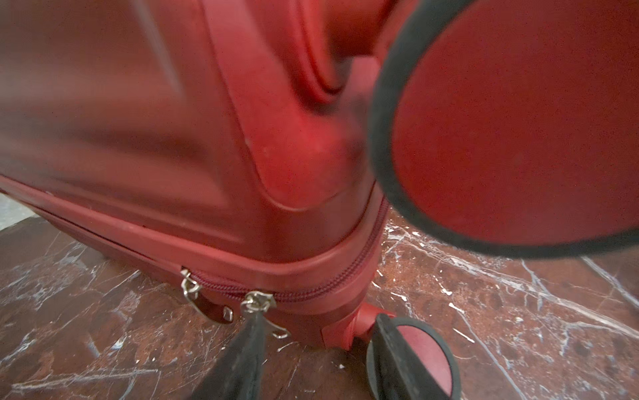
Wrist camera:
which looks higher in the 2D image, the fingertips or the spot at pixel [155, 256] The spot at pixel [155, 256] is higher in the 2D image.
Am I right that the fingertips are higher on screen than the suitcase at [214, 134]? Nope.
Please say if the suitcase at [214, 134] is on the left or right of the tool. Pretty sure it's left.
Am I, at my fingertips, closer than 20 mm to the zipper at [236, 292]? Nope
